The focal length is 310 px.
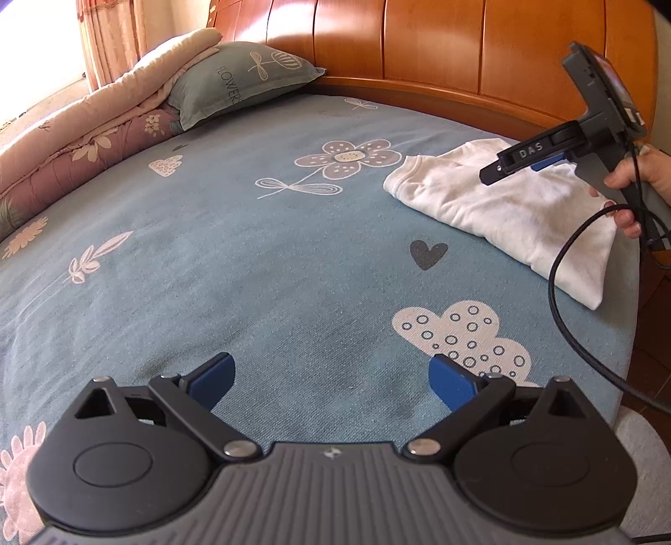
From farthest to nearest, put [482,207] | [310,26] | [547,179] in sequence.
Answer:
[310,26]
[547,179]
[482,207]

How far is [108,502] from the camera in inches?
1.38

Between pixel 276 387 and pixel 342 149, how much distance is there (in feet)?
1.35

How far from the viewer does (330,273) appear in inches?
10.78

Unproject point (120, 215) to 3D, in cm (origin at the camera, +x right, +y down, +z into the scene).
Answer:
(-33.6, -10.6, 40.6)

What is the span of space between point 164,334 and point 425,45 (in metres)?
0.74

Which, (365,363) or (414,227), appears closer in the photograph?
(365,363)

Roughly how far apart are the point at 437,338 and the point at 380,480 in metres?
0.18

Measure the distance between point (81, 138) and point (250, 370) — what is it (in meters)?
0.84

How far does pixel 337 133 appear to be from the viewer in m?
0.54

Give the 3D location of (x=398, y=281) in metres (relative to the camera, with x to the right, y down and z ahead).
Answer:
(0.056, -0.001, 0.261)

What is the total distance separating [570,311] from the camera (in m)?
0.22

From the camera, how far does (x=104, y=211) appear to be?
429mm

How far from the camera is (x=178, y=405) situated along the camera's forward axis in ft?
0.25

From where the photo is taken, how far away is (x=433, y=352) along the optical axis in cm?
21.2

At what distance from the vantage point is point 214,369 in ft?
0.39

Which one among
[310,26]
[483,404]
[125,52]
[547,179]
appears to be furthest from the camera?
[125,52]

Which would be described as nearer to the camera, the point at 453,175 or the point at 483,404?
the point at 483,404

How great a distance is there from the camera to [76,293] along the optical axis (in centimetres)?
28.9

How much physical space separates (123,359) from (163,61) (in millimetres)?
835

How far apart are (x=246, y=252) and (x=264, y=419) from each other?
0.568 feet

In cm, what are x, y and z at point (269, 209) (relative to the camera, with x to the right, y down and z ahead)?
(-7.5, -8.7, 36.1)

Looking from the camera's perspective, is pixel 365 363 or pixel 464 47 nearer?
pixel 365 363
